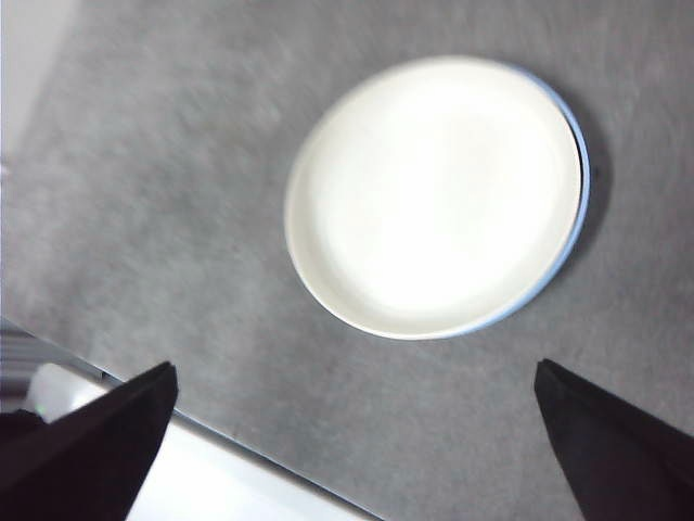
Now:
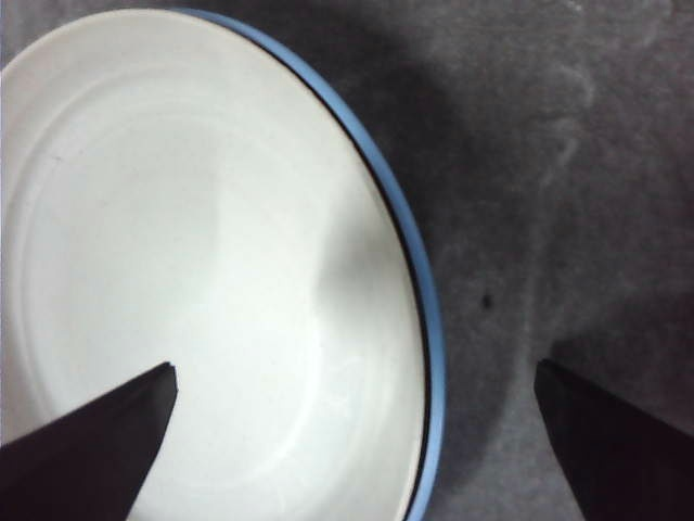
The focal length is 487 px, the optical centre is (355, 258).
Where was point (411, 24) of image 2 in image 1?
[559, 66]
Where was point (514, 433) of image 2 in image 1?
[609, 222]
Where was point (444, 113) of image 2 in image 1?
[574, 97]
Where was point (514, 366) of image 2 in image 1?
[609, 192]
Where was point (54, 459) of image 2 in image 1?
on the gripper
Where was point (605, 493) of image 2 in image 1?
on the gripper
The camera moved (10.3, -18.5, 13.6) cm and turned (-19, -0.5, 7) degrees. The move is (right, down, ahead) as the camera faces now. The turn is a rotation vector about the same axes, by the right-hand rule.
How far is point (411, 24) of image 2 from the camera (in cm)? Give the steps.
In image 1: (559, 66)
Lens distortion: small
Without the rotation = (559, 66) rotated by (19, 0.5, -7) degrees = (570, -192)
Shift in y = -192 - 24 = -216 px
Pixels from centre = -192 - 258 = -450 px
Depth = (focal length · move down - pixels from centre · move ahead) / shift = (487 · (-18.5) - (-450) · 13.6) / (-216) = (-9009.5 - (-6120)) / (-216) = -2889.5 / (-216) = 13.4 cm
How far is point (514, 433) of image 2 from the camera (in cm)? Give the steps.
In image 1: (609, 222)
Lens distortion: small
Without the rotation = (609, 222) rotated by (19, 0.5, -7) degrees = (622, 13)
Shift in y = 13 - 433 = -420 px
Pixels from centre = 13 - 258 = -245 px
Depth = (focal length · move down - pixels from centre · move ahead) / shift = (487 · (-18.5) - (-245) · 13.6) / (-420) = (-9009.5 - (-3332)) / (-420) = -5677.5 / (-420) = 13.5 cm
